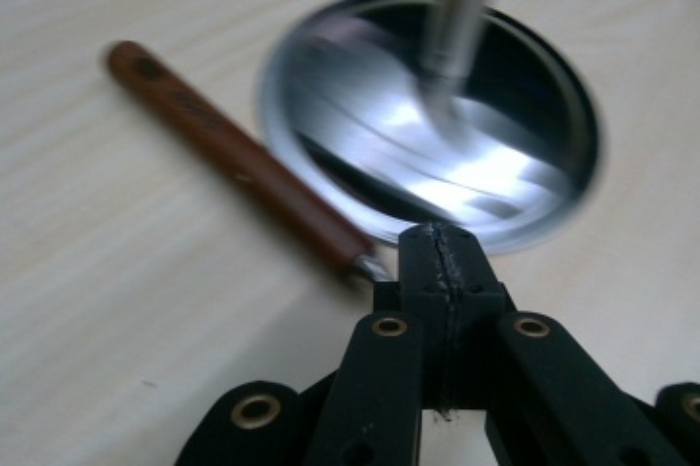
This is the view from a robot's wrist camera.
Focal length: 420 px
Operator: Can you estimate how wide the brown wooden handle actually is? I need it in cm.
Robot: ~1.5cm.
